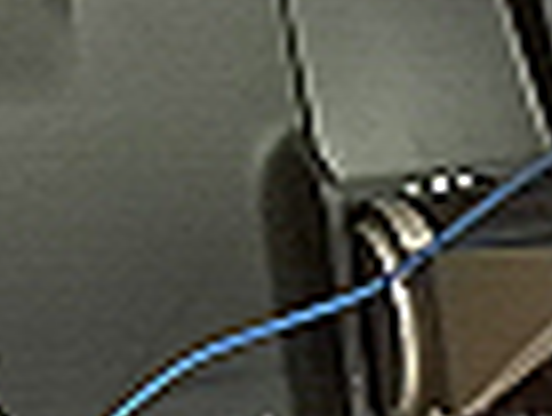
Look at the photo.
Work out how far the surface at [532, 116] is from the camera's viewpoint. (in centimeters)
50.8 centimeters, roughly.
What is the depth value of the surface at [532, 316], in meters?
Approximately 0.282 meters.
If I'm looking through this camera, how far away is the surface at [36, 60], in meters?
0.417 meters or so.
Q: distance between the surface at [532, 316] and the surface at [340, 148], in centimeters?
roughly 20.8 centimeters
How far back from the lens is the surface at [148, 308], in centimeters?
About 40.3 centimeters from the camera.
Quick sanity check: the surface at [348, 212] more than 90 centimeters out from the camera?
No.
